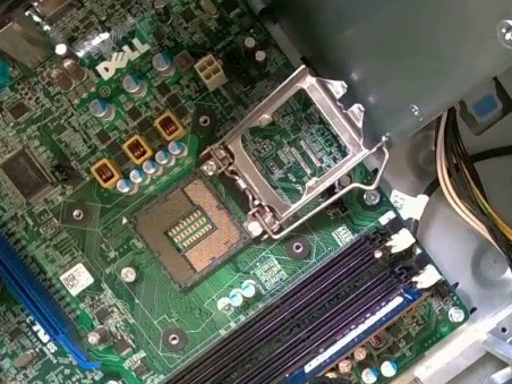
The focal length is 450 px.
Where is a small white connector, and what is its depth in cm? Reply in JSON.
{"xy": [208, 67], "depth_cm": 19.9}
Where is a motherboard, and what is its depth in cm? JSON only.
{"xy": [145, 288], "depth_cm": 21.6}
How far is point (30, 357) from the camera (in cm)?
21.2
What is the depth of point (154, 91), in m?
0.21
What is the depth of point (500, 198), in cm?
23.0
